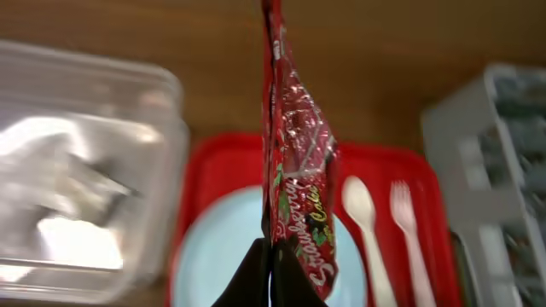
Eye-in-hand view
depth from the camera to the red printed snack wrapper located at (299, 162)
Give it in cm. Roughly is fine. It's roughly 12 cm from the lens.
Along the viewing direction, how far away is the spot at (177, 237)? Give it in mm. Depth: 279 mm.
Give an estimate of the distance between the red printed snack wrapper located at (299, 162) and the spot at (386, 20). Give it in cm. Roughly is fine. Somewhere around 41 cm.
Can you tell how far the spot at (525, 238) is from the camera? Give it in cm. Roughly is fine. It's 24 cm away.
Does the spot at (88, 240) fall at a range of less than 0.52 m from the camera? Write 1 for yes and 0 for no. 1
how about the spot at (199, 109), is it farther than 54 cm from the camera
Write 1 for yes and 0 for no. 0
